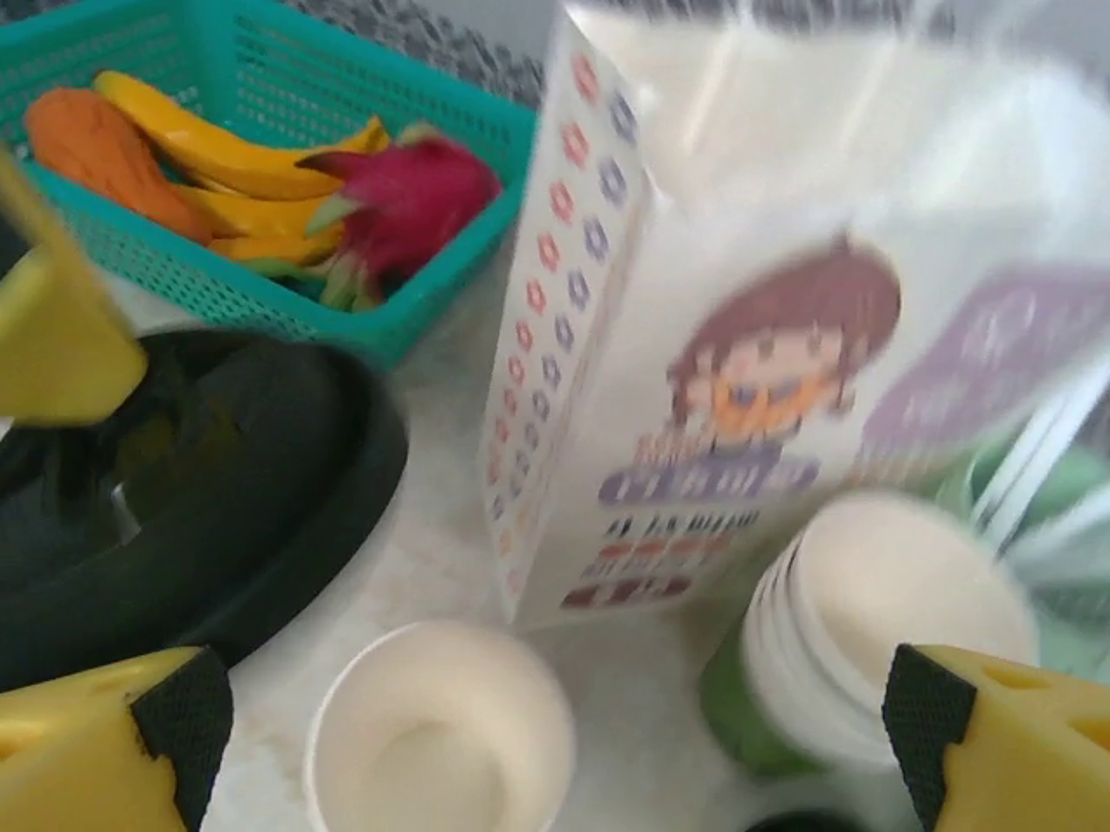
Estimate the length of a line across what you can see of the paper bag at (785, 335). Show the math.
Physical span ≈ 23.5 cm
Endpoints: (505, 311), (1087, 362)
Span in pixels = sqrt((1087 - 505)^2 + (362 - 311)^2) = 584 px
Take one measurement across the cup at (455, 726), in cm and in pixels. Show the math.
Physical span ≈ 8.7 cm
Endpoints: (313, 726), (571, 726)
Span in pixels = 571 - 313 = 258 px
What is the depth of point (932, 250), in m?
0.192
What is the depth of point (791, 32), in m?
0.247
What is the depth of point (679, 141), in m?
0.271
